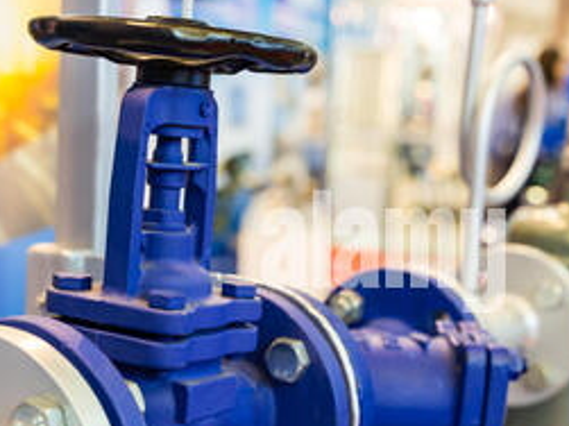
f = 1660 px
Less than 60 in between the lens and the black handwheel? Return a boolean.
true
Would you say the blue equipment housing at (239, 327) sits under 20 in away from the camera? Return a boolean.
false
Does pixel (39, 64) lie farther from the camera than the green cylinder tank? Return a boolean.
false
